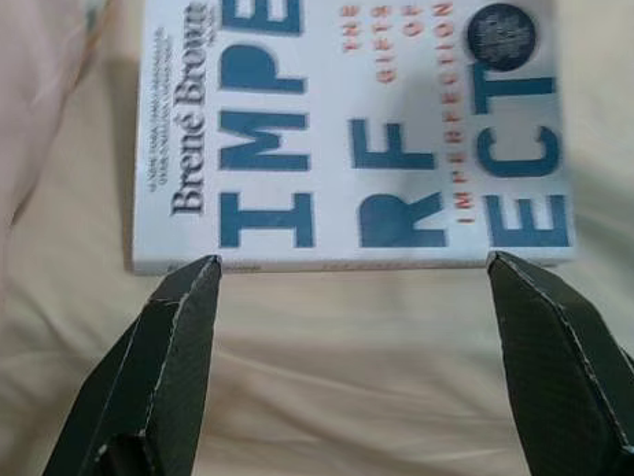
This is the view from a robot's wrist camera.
Q1. How far away from the viewer does pixel (501, 277) sit? Measure in centimeters.
A1. about 10.7 centimetres

Q2. Camera-to-pixel (577, 227) range? Measure in centimeters.
A2. about 27.8 centimetres

Q3. Tell me the distance from the viewpoint to the book @ (346, 126). Measure in centimeters.
A3. about 24.6 centimetres

